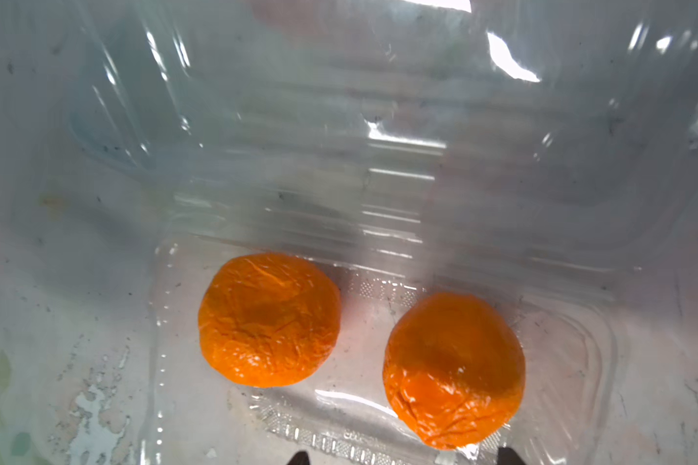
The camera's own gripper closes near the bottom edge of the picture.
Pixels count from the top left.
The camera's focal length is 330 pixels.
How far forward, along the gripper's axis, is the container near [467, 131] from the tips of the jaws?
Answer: about 0.102 m
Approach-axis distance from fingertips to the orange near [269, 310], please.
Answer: about 0.053 m
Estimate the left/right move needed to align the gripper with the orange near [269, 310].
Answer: left: 0.053 m
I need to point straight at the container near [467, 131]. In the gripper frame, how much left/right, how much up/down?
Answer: right: 0.033 m, then up: 0.074 m
